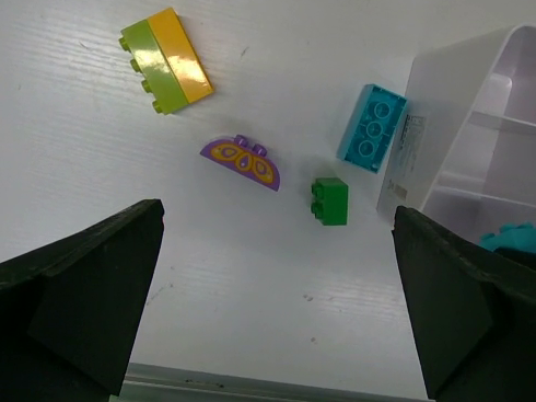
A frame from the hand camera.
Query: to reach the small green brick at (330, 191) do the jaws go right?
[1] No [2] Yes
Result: 2
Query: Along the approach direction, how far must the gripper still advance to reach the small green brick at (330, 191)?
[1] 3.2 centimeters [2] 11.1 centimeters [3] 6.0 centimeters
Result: 2
